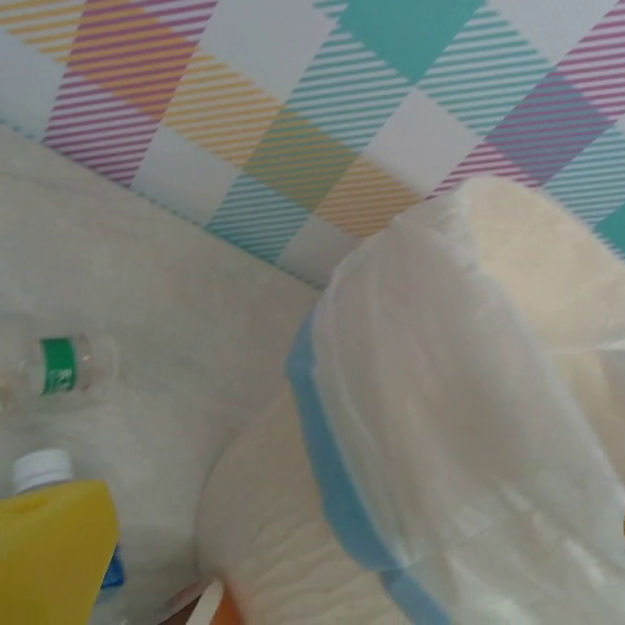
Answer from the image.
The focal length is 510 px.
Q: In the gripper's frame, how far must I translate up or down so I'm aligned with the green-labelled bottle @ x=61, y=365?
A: 106 mm down
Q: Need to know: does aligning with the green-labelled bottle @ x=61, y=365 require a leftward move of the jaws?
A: yes
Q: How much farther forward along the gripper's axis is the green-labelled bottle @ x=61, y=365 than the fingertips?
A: 221 mm
